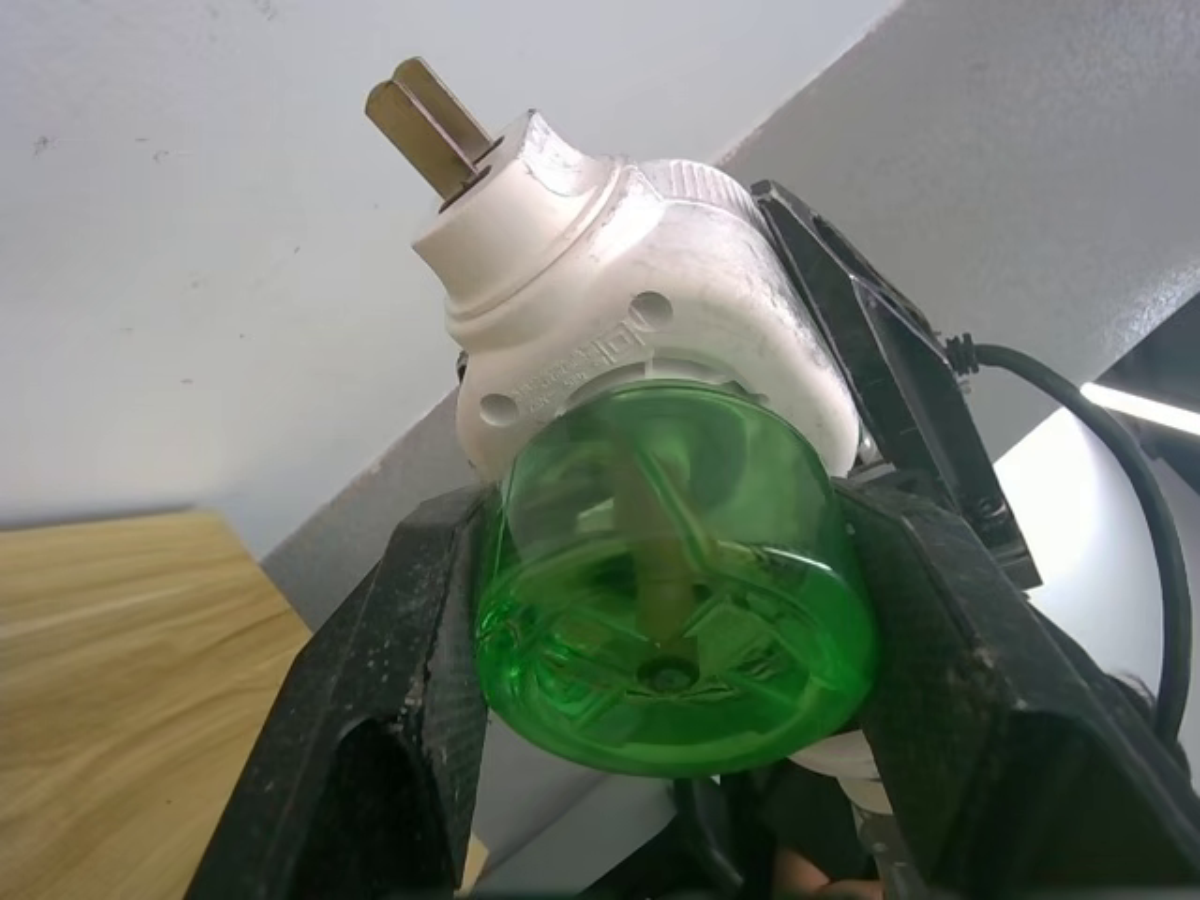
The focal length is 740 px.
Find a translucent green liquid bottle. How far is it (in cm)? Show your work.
Location: (677, 629)
Edges: (606, 394), (710, 774)
Apparent size = sqrt((710 - 606)^2 + (774 - 394)^2) = 394 px
True size: about 4.6 cm
Distance from the camera = focal length * true size / apparent size = 740 * 4.6 / 394 = 8.6 cm
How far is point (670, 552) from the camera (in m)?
0.07
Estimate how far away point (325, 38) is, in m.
0.30
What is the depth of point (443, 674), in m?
0.07
